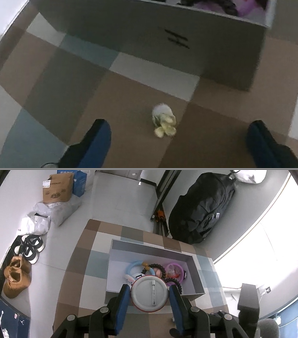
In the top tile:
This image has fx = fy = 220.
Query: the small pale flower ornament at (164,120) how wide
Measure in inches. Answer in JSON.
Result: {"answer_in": 0.5}
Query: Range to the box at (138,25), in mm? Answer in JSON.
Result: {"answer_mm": 116}
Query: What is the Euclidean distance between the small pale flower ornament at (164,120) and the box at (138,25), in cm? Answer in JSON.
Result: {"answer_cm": 5.5}
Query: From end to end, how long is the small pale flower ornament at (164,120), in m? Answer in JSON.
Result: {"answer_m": 0.020}
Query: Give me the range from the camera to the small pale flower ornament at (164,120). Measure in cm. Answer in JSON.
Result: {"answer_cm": 12.5}
